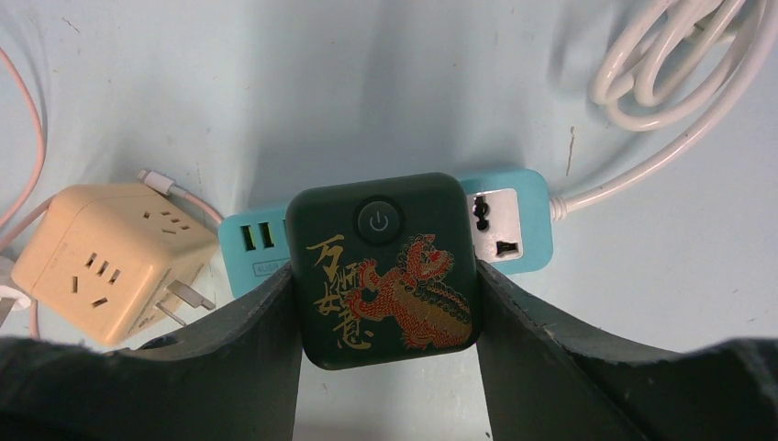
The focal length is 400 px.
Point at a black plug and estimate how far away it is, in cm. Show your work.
Pixel: (383, 262)
Endpoints: (294, 284), (473, 257)
Span in the image = sqrt((473 - 294)**2 + (284 - 257)**2) = 181 px
Physical span ~ 5.3 cm
Depth = focal length * physical span / span in the image = 400 * 5.3 / 181 = 11.7 cm
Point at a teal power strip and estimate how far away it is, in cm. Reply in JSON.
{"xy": [514, 225], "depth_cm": 18.1}
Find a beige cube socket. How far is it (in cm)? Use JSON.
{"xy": [101, 262], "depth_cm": 17.1}
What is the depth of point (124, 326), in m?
0.178
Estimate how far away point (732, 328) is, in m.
0.211
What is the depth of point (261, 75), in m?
0.215
